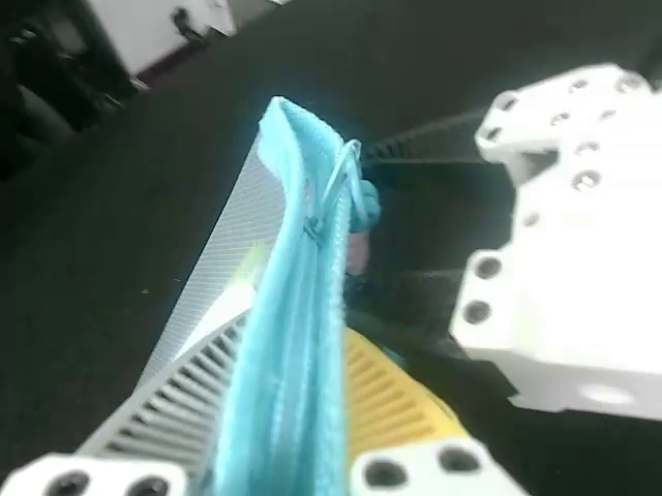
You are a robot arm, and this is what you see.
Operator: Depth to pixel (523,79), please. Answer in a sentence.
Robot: In camera coordinates, pixel (523,79) has a depth of 341 millimeters.
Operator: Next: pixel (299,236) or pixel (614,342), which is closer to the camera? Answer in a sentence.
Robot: Between pixel (299,236) and pixel (614,342), the one that comes first in depth is pixel (614,342).
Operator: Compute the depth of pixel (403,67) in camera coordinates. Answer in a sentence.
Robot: Along the camera's viewing axis, pixel (403,67) is 373 millimeters out.
